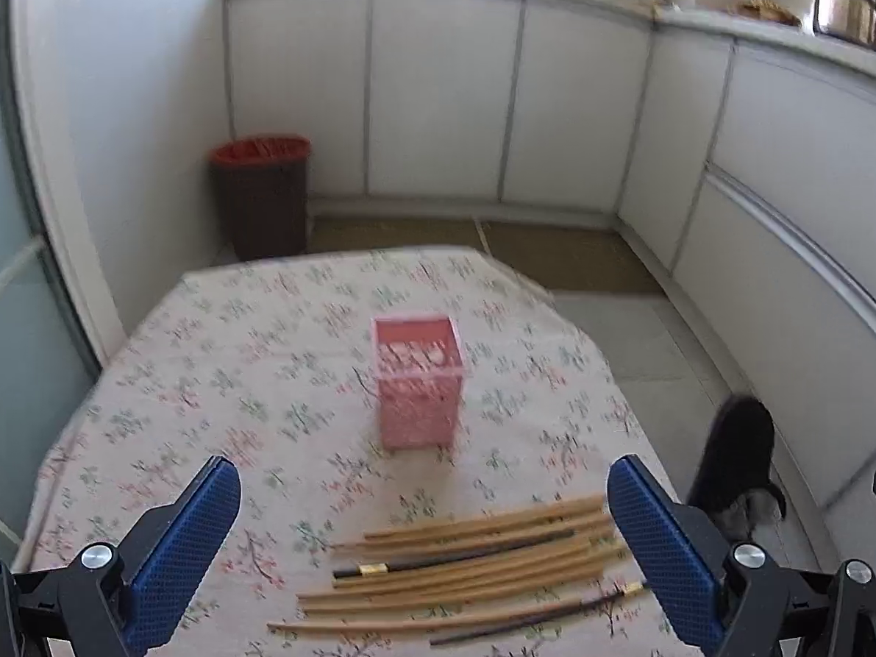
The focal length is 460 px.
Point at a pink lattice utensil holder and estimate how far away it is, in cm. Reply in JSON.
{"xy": [416, 351], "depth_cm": 40.8}
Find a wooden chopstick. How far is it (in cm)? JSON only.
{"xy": [379, 627], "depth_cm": 27.9}
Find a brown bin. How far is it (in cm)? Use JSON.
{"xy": [261, 175], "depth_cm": 95.5}
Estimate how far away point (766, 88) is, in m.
0.621
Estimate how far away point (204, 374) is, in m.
0.467
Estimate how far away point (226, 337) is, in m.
0.518
